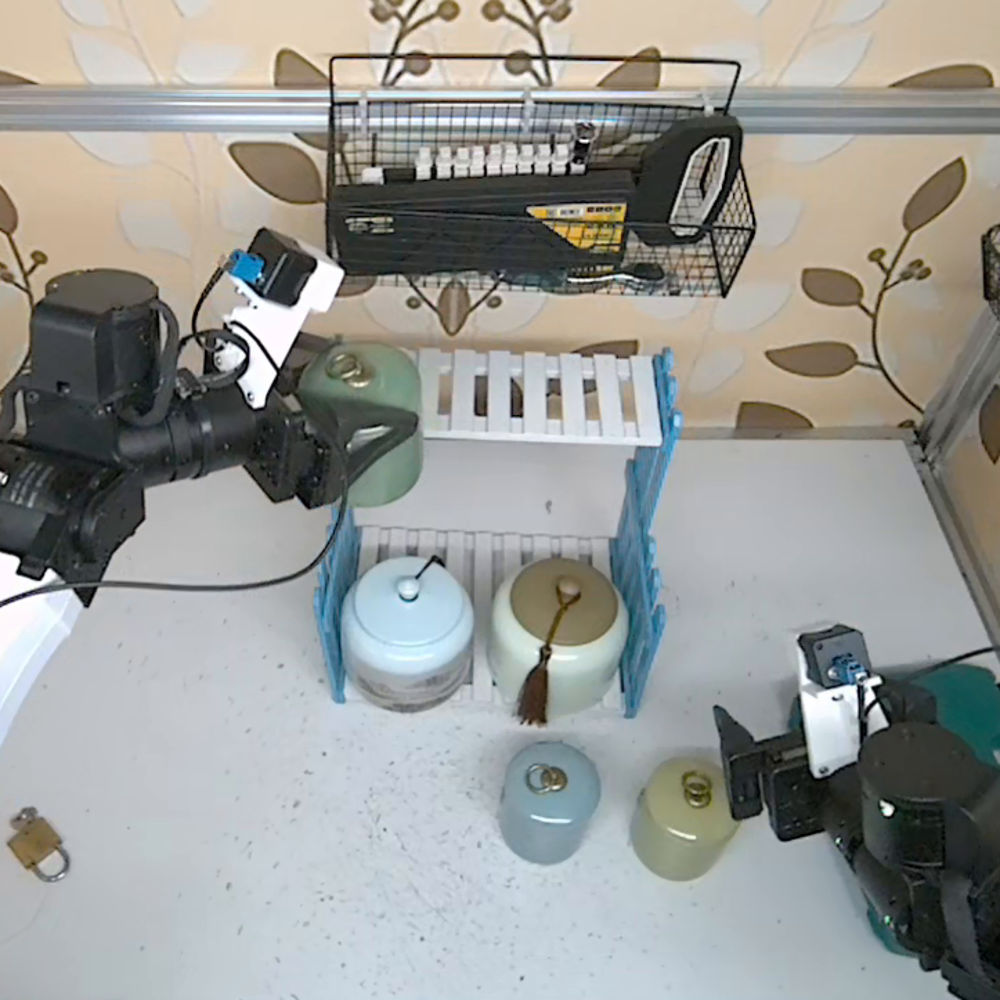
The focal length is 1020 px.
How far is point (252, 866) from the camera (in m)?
0.903
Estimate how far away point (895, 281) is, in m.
1.097
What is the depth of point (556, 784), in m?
0.846
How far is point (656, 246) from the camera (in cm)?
94.8
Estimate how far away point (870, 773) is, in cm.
53.0
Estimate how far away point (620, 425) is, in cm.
85.8
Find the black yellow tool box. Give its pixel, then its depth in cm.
(450, 221), 84.3 cm
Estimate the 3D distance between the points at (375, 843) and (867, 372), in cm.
78.9
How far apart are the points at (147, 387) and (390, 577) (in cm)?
42.6
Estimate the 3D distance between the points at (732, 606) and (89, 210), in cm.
78.3
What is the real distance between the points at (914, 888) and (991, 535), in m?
0.804
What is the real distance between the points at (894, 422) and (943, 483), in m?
0.094
